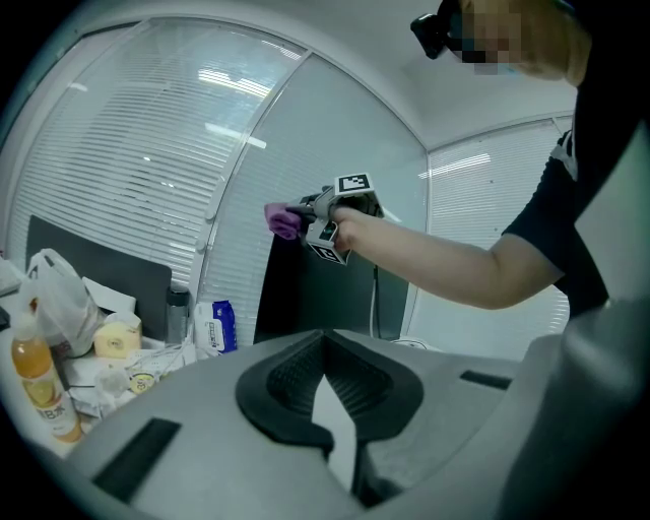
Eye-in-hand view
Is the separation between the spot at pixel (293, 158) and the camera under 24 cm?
no
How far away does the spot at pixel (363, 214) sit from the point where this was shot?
23.5 cm
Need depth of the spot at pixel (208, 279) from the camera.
40.1 cm
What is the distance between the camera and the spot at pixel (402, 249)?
19.3 cm
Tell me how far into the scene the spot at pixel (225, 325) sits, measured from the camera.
37.0 cm
